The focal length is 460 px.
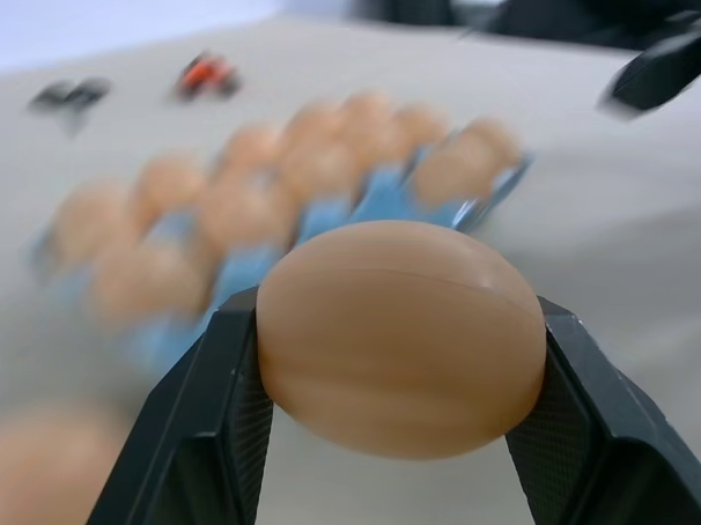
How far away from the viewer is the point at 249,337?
7.4 cm

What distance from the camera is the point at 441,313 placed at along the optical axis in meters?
0.068

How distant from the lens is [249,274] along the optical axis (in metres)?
0.176

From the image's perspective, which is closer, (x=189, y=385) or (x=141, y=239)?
(x=189, y=385)

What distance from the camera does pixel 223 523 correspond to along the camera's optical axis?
6.5 centimetres

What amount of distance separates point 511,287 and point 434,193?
154mm

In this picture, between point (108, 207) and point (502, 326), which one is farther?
point (108, 207)

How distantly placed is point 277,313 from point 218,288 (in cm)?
11.0

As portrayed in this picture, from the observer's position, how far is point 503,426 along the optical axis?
0.070m

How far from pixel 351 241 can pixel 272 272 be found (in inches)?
0.64

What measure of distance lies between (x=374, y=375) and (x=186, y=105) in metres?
0.455

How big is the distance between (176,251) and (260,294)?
0.353ft

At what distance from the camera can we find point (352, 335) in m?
0.070

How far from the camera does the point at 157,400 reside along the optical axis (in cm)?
6.5

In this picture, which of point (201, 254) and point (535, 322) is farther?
point (201, 254)

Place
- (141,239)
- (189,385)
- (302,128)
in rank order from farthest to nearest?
1. (302,128)
2. (141,239)
3. (189,385)

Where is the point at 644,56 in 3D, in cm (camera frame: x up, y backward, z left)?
(8.9, -19.6, -12.7)

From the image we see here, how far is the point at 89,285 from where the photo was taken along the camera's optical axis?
0.573ft

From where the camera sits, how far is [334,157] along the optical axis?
0.224m

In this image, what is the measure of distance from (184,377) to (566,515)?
0.059 metres

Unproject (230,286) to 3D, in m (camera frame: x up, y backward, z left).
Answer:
(-0.009, -0.174, 0.046)

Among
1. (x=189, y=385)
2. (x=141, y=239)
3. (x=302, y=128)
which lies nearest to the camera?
(x=189, y=385)

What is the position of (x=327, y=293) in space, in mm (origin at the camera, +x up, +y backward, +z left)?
(-5, -72, 4)
